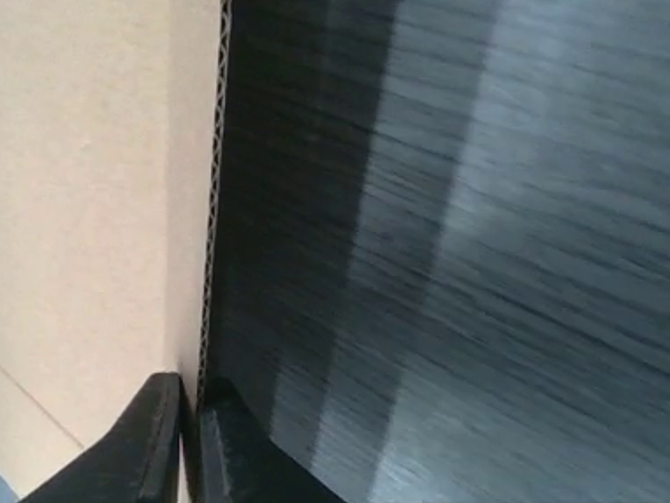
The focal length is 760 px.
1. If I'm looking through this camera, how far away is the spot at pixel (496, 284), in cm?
That's 11.7 cm.
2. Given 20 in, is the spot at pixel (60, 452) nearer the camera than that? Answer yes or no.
yes
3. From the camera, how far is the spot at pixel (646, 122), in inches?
About 3.9 in.
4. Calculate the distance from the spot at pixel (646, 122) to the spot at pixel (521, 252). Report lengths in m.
It comes to 0.024 m.
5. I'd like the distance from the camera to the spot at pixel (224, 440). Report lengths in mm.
Maybe 103 mm.
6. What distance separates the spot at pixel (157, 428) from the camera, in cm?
I'd estimate 10.7 cm.
